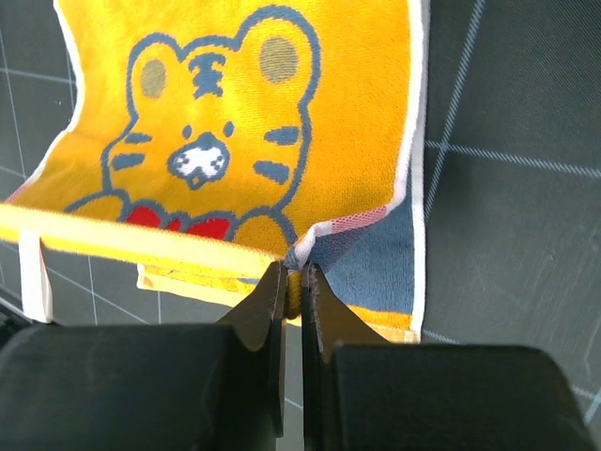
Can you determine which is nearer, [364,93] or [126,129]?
[364,93]

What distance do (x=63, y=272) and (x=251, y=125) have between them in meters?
0.339

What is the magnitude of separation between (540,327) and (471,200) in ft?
0.247

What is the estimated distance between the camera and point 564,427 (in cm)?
2.9

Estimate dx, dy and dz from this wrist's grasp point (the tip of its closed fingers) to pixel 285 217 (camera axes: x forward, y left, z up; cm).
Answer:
(4.8, 0.6, 2.2)

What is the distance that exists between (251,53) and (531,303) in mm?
205

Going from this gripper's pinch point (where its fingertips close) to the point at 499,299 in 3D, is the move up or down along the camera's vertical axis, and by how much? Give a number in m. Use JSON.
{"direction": "down", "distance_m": 0.022}

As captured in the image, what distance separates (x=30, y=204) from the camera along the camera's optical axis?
0.764 feet

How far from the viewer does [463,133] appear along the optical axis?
0.182 m

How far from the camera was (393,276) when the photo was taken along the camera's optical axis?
0.215m

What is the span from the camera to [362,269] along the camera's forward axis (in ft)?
0.723

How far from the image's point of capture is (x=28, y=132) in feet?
1.227

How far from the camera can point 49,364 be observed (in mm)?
32

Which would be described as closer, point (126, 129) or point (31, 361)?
point (31, 361)

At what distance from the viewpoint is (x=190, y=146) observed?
0.236 m

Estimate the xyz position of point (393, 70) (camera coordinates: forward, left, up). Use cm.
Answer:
(18.3, -4.6, 7.7)

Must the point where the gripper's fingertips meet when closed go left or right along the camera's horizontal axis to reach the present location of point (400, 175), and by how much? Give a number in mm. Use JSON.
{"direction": "right", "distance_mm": 51}

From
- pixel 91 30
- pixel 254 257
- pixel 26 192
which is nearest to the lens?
pixel 254 257

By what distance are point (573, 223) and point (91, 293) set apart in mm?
434

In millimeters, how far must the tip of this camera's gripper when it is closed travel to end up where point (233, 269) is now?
28

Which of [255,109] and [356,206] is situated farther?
[255,109]

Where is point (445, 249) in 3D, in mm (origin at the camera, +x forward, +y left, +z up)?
(202, -79, -13)

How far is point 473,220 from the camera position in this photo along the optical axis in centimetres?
19.1

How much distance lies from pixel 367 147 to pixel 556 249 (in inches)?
4.09

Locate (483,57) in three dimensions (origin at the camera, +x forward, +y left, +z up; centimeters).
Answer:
(16.9, -8.4, 7.8)

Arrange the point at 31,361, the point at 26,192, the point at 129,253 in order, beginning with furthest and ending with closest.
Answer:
1. the point at 26,192
2. the point at 129,253
3. the point at 31,361

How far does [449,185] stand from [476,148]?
22mm
